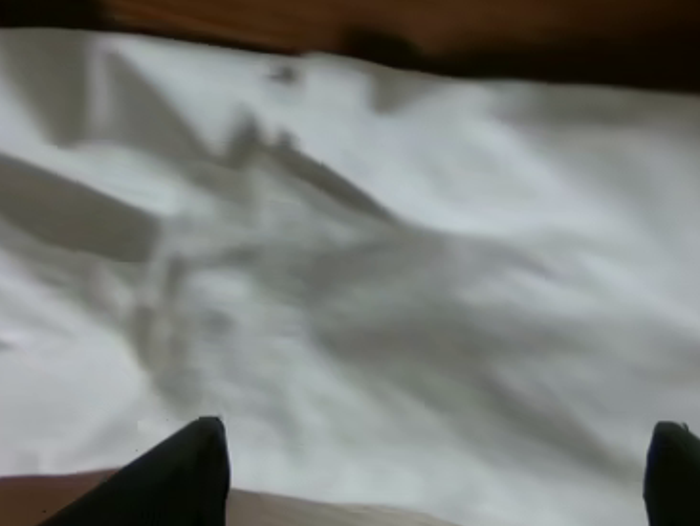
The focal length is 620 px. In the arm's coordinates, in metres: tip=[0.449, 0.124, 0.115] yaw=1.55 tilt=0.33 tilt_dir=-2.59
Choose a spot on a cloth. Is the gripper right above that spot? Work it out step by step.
Cloth: at (446, 274)
Where the gripper would land: (500, 303)
Gap right in the picture ~ -0.018 m
Gap up in the picture ~ 0.009 m
Picture right, in the arm's axes = (cos(yaw), sin(yaw)) = (cos(1.55), sin(1.55)) = (0.021, 1.000)
Picture up, in the arm's axes = (-sin(yaw), cos(yaw)) = (-1.000, 0.021)
Move = gap right * picture right + gap up * picture up = -0.018 * (0.021, 1.000) + 0.009 * (-1.000, 0.021) = (-0.009, -0.018) m
Target = tip + move = (0.449, 0.124) + (-0.009, -0.018) = (0.440, 0.106) m
Length of the move = sqrt((-0.009)**2 + (-0.018)**2) = 0.02012 m
Lined up (within 0.02 m)? 0.02012 >= 0.02, so no
